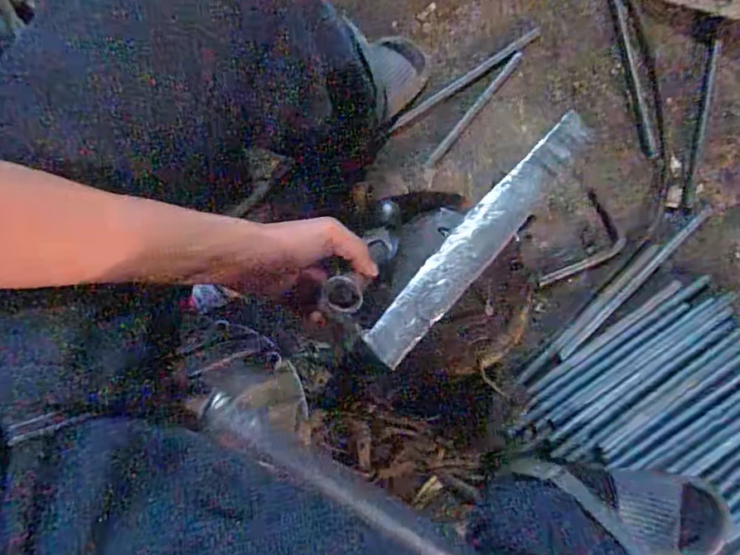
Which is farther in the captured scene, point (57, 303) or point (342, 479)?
point (342, 479)

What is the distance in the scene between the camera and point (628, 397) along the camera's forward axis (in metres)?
0.76

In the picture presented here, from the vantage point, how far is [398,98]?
2.765 ft

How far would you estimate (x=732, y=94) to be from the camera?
857 millimetres

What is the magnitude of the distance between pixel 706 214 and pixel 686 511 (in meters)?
0.44

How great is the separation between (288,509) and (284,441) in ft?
0.16

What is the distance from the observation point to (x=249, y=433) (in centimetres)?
38.8

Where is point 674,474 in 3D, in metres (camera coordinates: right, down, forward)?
(0.406, 0.263, 0.699)

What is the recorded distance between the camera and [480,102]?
0.87m

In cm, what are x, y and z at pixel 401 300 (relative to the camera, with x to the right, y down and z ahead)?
(2.8, 2.0, 46.2)

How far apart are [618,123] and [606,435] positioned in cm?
49.7

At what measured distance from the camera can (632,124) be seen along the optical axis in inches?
33.71

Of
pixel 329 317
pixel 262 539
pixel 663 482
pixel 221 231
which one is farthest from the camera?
pixel 663 482

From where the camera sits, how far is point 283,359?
41.8 cm

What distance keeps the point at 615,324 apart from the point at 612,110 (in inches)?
13.97

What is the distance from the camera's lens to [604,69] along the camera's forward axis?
0.87 m

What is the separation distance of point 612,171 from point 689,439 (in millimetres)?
413

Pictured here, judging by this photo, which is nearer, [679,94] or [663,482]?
[663,482]

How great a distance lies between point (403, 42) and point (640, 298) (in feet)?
1.82

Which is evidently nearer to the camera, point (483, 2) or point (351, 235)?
point (351, 235)

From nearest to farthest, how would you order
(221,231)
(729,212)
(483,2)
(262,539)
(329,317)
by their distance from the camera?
(262,539) → (221,231) → (329,317) → (729,212) → (483,2)

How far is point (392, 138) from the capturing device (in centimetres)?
83.2

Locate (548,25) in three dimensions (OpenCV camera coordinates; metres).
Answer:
(0.304, -0.431, 0.888)
